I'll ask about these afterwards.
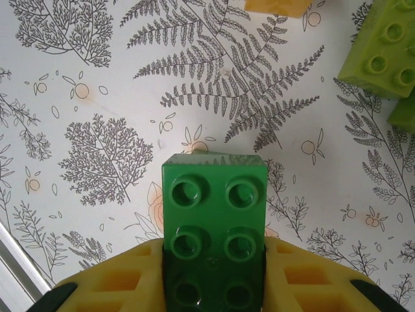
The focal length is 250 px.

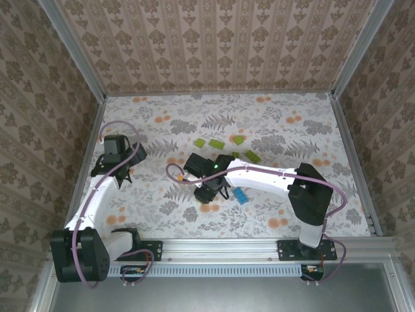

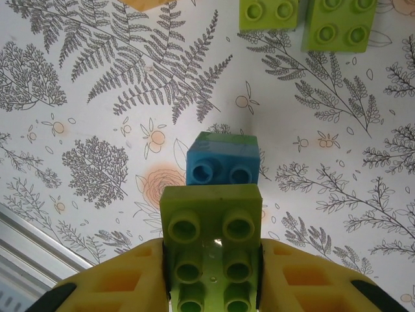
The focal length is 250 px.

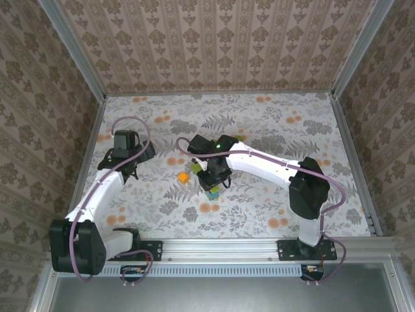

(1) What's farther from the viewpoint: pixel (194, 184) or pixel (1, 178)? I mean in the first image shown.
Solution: Pixel (1, 178).
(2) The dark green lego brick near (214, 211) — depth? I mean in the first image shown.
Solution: 0.081 m.
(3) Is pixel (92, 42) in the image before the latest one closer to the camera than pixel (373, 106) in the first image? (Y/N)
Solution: N.
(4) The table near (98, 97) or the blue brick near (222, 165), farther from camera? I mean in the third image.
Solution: The table.
